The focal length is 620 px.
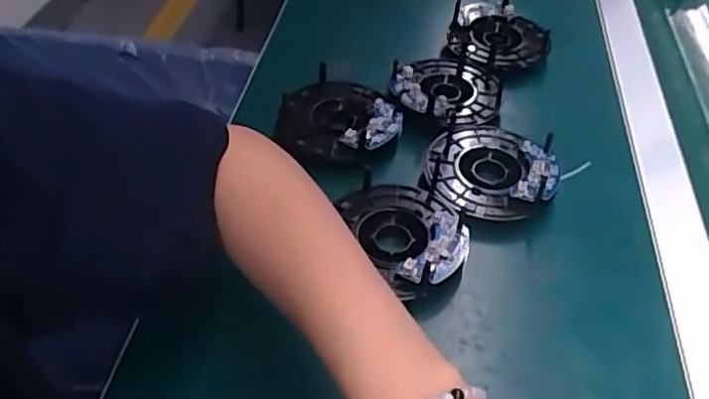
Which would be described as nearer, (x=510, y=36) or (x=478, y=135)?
(x=478, y=135)

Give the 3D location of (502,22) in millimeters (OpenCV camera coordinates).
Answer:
(152, -182, 632)

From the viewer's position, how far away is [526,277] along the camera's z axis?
17.03 inches

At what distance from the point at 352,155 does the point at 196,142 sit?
0.192m

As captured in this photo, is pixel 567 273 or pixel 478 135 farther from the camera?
pixel 478 135

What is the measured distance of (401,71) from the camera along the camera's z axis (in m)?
0.548

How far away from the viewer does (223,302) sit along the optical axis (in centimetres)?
32.9

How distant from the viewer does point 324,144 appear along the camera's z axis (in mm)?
501

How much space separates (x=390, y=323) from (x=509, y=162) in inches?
10.26

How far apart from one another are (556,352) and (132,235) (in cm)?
26.9

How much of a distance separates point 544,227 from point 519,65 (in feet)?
0.658

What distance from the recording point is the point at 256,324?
0.331 meters

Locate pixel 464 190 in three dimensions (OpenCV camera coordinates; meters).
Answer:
(0.084, -0.007, 0.470)

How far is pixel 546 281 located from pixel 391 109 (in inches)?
7.49

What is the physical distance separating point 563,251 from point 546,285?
0.039 metres

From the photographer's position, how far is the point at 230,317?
0.330m

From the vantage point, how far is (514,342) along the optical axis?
398 millimetres

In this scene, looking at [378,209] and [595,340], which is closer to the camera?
[595,340]

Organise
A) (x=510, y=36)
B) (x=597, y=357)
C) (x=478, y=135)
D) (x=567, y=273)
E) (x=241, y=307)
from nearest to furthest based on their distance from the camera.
(x=241, y=307), (x=597, y=357), (x=567, y=273), (x=478, y=135), (x=510, y=36)

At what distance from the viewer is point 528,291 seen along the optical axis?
1.386 ft

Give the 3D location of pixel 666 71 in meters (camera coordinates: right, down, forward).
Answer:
(0.320, -0.131, 0.633)

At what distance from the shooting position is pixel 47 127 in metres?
0.252

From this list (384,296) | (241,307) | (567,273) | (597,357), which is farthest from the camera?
(567,273)
